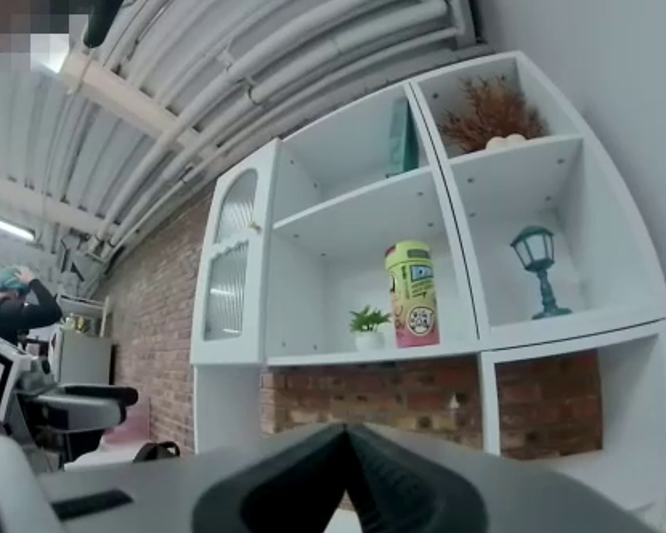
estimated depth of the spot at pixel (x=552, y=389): 40.6cm.
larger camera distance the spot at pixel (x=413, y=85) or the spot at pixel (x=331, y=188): The spot at pixel (x=331, y=188).
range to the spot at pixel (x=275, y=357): 49.8cm.
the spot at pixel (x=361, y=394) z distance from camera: 64.8cm.
